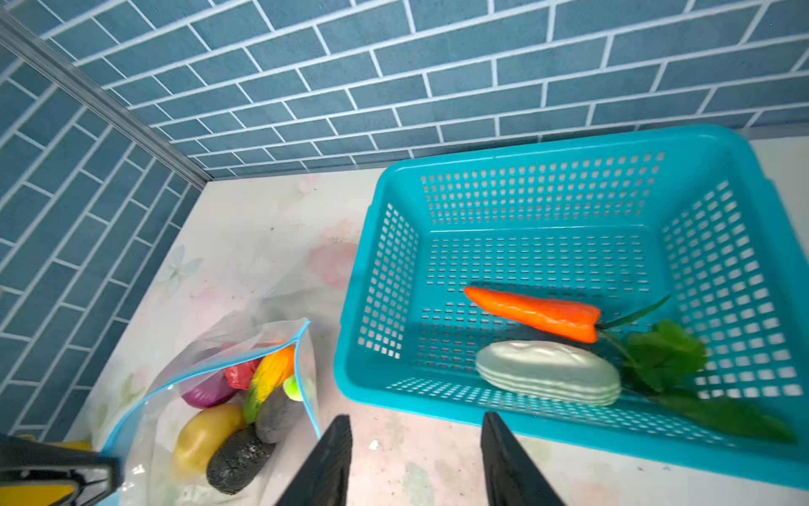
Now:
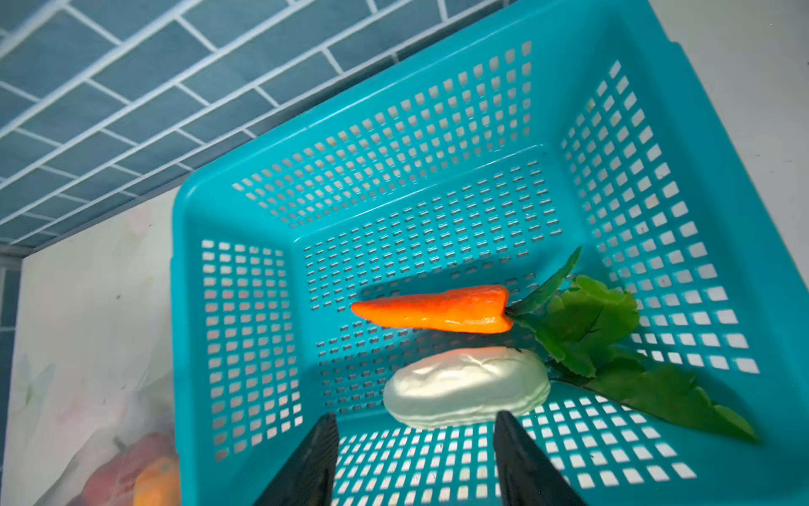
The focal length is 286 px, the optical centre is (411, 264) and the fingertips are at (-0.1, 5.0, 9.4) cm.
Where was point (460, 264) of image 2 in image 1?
[558, 288]
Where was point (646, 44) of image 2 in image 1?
[749, 175]
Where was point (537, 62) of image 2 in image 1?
[663, 167]
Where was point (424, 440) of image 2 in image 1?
[505, 396]
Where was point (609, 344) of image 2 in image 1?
[678, 376]
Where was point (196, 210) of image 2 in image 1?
[393, 183]
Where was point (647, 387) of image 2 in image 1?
[706, 409]
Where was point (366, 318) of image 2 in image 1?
[473, 301]
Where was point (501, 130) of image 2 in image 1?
[619, 204]
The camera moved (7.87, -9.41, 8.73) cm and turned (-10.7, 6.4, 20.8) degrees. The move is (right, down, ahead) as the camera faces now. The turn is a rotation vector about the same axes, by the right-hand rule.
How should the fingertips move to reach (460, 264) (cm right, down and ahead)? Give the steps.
Match in image 1: (558, 288)
Lens distortion: small
Corrected for the turn = (558, 288) rotated by (10.7, -6.4, -20.8) degrees = (512, 189)
Disparity in y = 189 - 264 = -75 px
Pixels from centre = 189 - 264 = -75 px
Depth = (focal length * move down - pixels from centre * move ahead) / disparity = (286 * (-9.41) - (-75) * 8.73) / (-75) = (-2691.26 - (-654.75)) / (-75) = -2036.51 / (-75) = 27.2 cm
Right of the camera = (x - centre x) * depth / focal length = (460 - 411) * 27.2 / 286 = 4.7 cm
Down from the camera = (y - centre y) * depth / focal length = (264 - 264) * 27.2 / 286 = 0.0 cm
Offset = (right, down, depth) - fingertips = (4.7, 0.0, 27.2) - (-0.1, 5.0, 9.4) = (4.8, -5.0, 17.8) cm
Between the fingers? no
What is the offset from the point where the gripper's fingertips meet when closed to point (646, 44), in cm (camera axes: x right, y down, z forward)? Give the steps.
Match in image 1: (749, 175)
Lens distortion: small, but non-square pixels can throw off triangulation
Depth: about 14.8 cm
Right of the camera: about 12.1 cm
Down from the camera: about -10.7 cm
Offset = (right, down, depth) - fingertips = (12.1, -10.7, 14.8) - (-0.1, 5.0, 9.4) = (12.2, -15.7, 5.4) cm
Between the fingers? no
